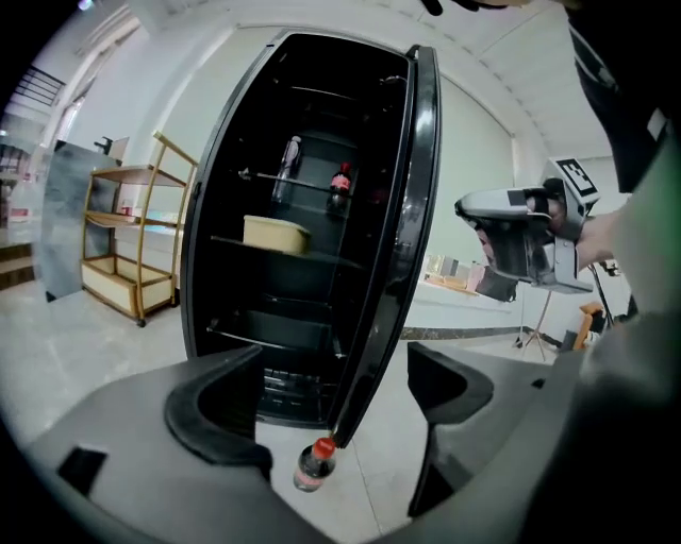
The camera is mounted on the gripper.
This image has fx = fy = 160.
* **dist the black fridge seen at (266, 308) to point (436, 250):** 125.5 centimetres.
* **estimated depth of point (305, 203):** 52.1 centimetres.
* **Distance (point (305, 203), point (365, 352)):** 48.3 centimetres.
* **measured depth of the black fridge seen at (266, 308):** 45.8 centimetres.
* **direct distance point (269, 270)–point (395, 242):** 46.3 centimetres.
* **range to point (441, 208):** 111.5 centimetres.
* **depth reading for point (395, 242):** 23.1 centimetres.
